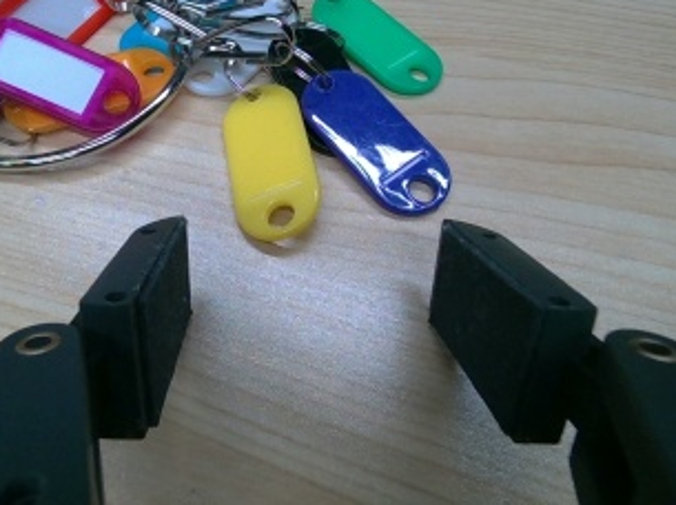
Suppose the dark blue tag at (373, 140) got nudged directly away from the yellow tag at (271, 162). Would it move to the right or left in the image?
right
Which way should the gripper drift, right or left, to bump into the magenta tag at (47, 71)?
left
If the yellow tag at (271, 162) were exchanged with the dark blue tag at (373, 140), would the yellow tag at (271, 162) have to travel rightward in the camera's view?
yes
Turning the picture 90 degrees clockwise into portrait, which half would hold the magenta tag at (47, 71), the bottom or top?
top
